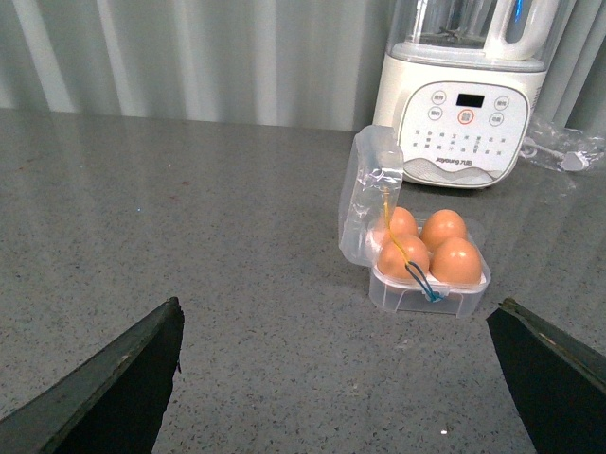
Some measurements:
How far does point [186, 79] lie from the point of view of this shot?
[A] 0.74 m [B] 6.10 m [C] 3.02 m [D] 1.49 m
[A]
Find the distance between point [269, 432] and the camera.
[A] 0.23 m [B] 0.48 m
[A]
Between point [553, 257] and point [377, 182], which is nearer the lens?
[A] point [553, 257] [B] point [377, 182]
[B]
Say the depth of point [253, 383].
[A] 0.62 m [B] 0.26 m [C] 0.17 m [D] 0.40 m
[B]
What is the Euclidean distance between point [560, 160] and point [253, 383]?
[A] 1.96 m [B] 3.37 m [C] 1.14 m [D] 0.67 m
[D]
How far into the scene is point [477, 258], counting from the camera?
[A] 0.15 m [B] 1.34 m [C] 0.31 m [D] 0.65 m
[C]
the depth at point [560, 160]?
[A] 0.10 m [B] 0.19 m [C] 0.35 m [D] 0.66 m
[D]
